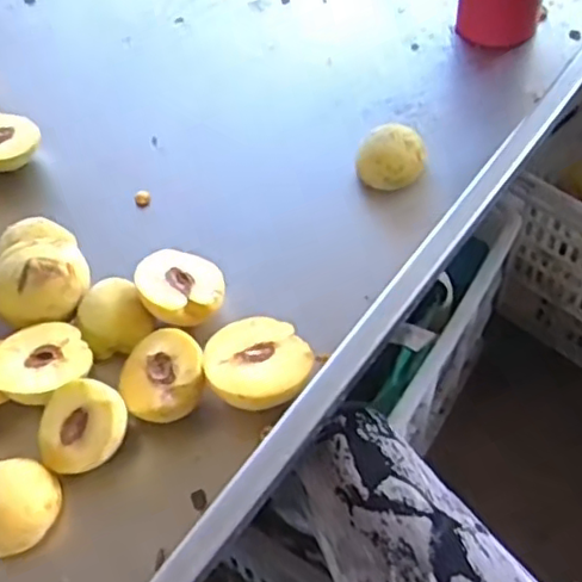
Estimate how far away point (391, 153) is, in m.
0.642
